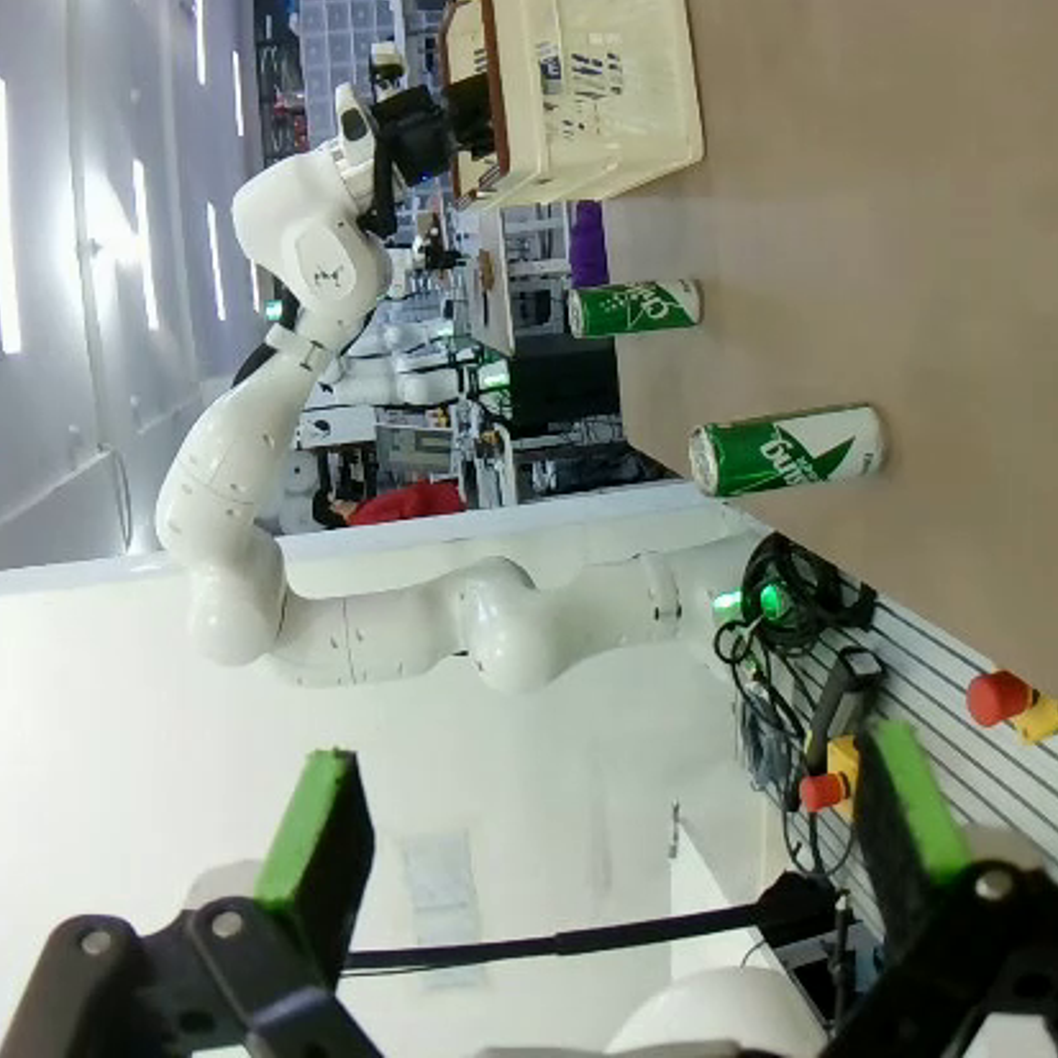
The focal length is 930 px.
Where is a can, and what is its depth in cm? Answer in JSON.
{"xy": [828, 444], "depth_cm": 61.9}
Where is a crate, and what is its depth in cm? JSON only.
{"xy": [572, 14], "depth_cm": 81.8}
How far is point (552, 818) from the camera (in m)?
2.231
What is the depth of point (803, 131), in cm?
67.3
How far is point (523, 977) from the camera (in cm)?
216.6
